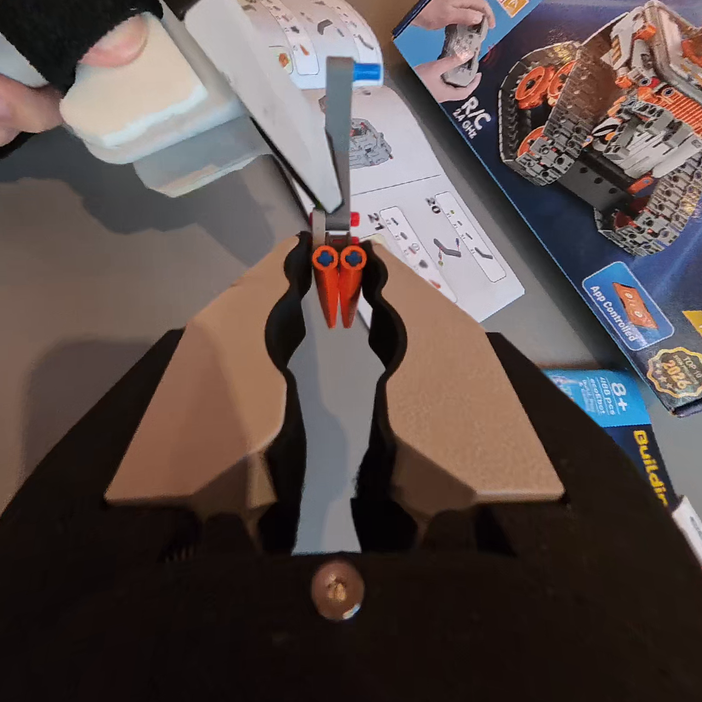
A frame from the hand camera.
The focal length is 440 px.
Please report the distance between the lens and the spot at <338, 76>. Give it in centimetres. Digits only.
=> 11.3
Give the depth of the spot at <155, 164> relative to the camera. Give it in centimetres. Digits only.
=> 15.0
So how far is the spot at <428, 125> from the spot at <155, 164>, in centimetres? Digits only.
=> 23.5
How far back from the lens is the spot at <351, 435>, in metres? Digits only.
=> 0.208
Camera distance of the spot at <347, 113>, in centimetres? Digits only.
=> 12.1
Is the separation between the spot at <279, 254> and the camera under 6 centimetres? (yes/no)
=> No
